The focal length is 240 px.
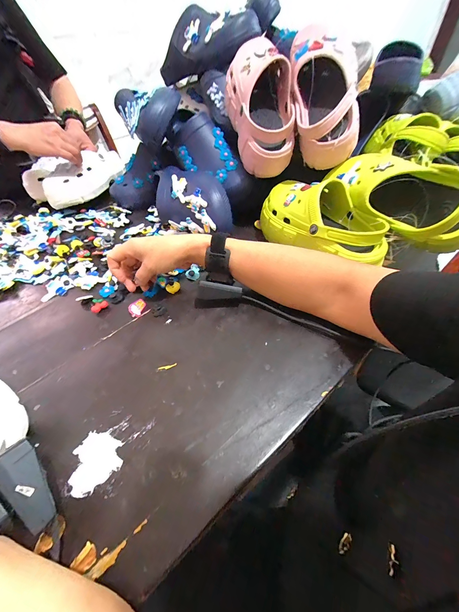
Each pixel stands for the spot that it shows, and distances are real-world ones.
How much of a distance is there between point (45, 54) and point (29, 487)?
1.088 m

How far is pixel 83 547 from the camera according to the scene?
8.64 inches

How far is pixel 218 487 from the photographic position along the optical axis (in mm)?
241

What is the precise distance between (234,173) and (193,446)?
1.585 feet

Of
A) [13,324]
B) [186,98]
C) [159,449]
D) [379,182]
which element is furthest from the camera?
[186,98]

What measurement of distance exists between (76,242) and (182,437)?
19.01 inches

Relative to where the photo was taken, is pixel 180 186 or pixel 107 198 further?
pixel 107 198

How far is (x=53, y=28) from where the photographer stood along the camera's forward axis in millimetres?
1061

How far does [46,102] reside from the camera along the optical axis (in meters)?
0.752

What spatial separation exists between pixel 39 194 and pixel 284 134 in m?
0.657

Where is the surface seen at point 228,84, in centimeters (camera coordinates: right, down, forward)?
(-0.2, -42.7, 46.8)

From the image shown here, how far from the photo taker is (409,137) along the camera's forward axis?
0.438 meters

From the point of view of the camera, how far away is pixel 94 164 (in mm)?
650

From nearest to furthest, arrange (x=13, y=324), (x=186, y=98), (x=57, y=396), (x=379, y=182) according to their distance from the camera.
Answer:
(x=57, y=396) → (x=379, y=182) → (x=13, y=324) → (x=186, y=98)

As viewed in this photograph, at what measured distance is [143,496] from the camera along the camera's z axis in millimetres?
241

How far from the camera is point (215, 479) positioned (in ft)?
0.807

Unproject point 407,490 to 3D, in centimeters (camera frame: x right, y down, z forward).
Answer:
(17.8, 18.5, 24.3)

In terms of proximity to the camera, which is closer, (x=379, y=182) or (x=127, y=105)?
(x=379, y=182)

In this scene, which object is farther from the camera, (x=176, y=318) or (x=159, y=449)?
(x=176, y=318)

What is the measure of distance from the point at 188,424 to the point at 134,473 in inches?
2.74

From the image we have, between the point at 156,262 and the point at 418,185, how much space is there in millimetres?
396

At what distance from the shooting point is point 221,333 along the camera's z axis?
36.5 cm

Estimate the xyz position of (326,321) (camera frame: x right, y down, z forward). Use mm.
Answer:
(142, 22, 357)
